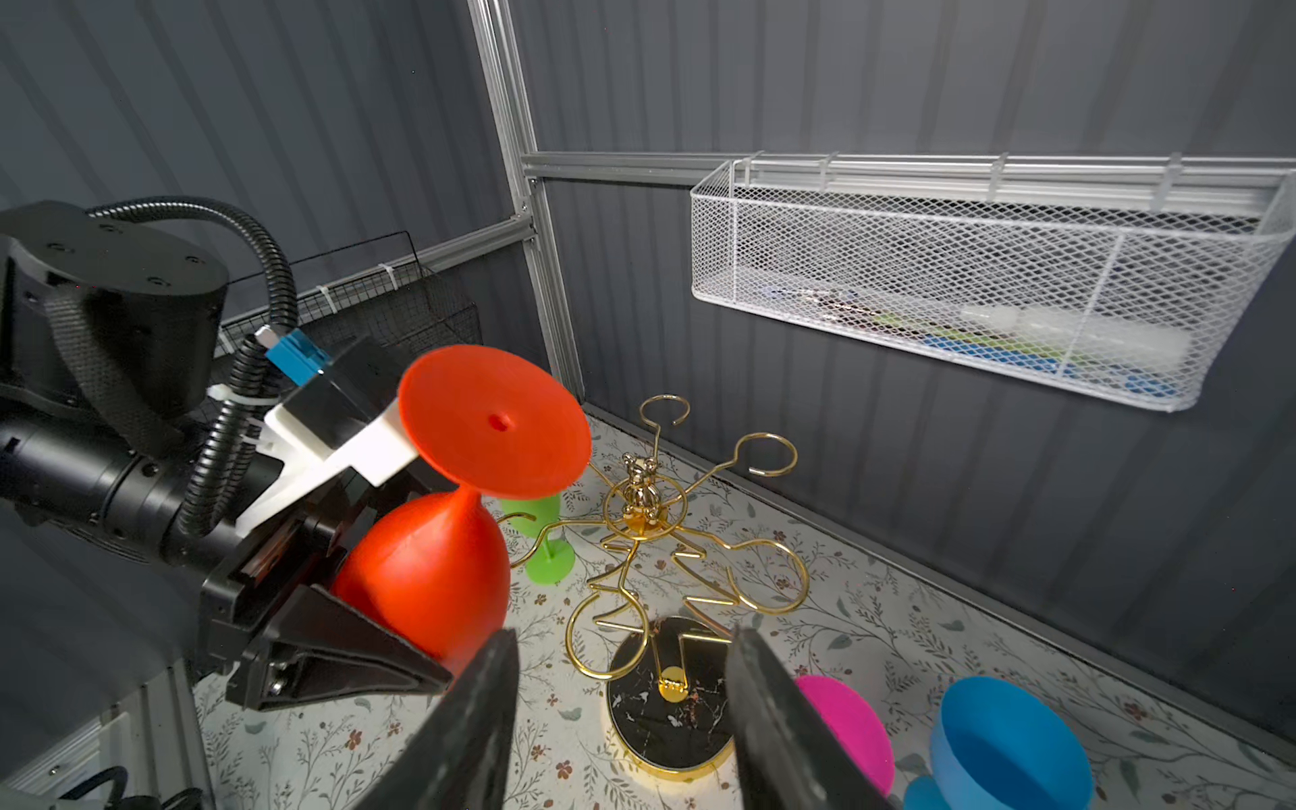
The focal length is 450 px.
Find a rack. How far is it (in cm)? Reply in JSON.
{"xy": [1077, 274], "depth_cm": 30.2}
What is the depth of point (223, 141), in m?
0.52
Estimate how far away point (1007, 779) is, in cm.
34.8
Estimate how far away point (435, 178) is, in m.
0.71
